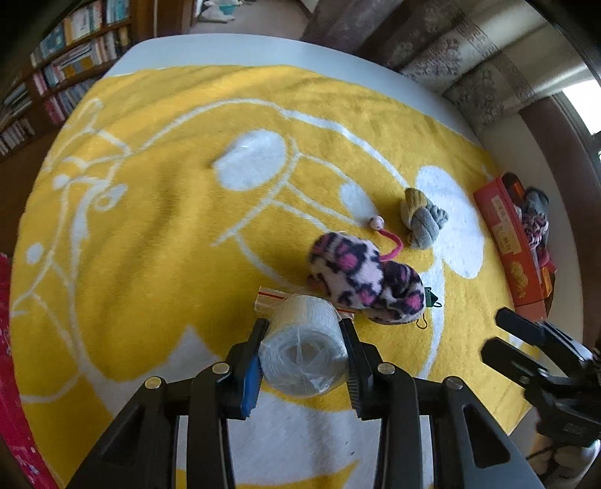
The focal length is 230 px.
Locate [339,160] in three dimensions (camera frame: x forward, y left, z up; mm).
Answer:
(204, -33, 100)

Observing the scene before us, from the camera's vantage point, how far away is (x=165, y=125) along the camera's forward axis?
0.157 m

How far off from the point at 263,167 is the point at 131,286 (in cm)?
13.4

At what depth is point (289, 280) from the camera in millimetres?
158

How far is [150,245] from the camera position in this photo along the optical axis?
132mm

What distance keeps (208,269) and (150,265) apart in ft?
0.138

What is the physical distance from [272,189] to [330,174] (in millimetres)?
58

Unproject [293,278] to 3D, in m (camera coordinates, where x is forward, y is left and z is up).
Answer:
(0.159, 0.008, -0.009)

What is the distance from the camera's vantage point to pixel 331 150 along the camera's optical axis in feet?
0.669

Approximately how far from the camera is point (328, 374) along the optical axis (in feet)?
0.297

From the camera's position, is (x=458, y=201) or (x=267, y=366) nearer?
(x=267, y=366)

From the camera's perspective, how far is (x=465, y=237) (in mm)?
241

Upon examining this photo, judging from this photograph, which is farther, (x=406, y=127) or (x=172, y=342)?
(x=406, y=127)

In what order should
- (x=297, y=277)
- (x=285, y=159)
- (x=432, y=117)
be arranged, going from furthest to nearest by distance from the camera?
(x=432, y=117) > (x=285, y=159) > (x=297, y=277)

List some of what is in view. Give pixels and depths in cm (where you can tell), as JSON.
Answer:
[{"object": "small ball", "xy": [376, 223], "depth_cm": 18.4}, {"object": "grey rolled sock", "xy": [423, 220], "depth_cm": 17.7}, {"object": "clear plastic bag", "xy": [303, 346]}]

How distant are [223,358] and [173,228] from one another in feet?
0.304

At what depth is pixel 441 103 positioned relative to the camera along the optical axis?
1.250 feet

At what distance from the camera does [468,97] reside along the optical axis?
14.46 inches
